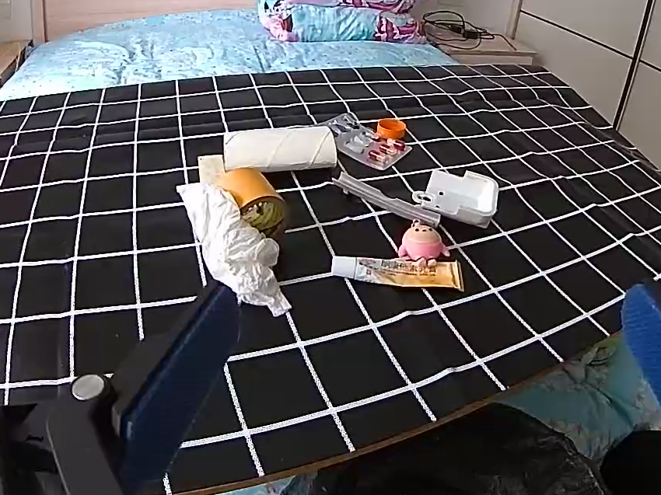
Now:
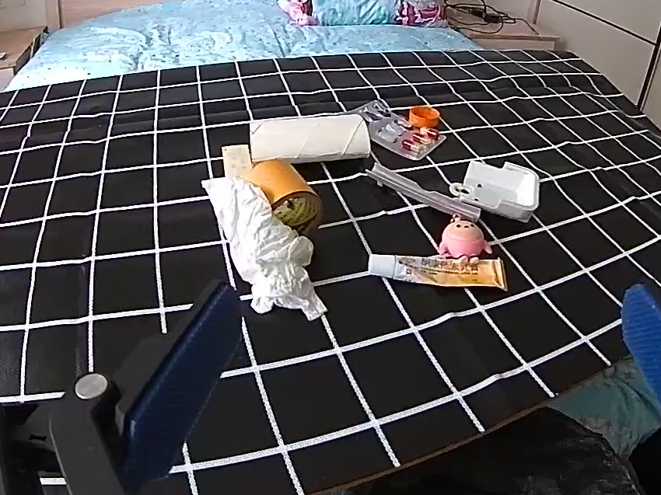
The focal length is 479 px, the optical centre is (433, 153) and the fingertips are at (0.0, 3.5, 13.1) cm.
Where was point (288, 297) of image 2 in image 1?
[254, 294]
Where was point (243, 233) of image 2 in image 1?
[214, 234]
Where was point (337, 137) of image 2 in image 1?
[306, 148]
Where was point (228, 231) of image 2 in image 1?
[200, 234]
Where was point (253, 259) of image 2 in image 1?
[222, 258]
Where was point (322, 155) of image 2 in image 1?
[291, 165]
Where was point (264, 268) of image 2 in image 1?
[233, 267]
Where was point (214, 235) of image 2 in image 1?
[188, 237]
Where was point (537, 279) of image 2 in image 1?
[494, 281]
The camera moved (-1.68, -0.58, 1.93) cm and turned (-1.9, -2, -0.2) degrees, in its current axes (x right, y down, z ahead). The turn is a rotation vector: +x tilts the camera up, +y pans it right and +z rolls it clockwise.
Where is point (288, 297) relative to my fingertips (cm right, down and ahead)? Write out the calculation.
Same point in image 1: (254, 294)
Lens distortion: too large to triangulate
Estimated depth ≈ 26.1 cm
Right of the camera ≈ -8.4 cm
Down from the camera ≈ 8.3 cm
Offset = (right, down, depth) - fingertips = (-8.4, 8.3, 26.1) - (0.0, 3.5, 13.1) = (-8.4, 4.8, 13.0) cm
Is that point where the fingertips would close? no
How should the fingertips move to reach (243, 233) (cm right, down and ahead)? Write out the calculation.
Same point in image 1: (214, 234)
Lens distortion: too large to triangulate
Estimated depth ≈ 26.5 cm
Right of the camera ≈ -11.2 cm
Down from the camera ≈ 4.7 cm
Offset = (right, down, depth) - fingertips = (-11.2, 4.7, 26.5) - (0.0, 3.5, 13.1) = (-11.2, 1.2, 13.4) cm
Is that point where the fingertips would close? no
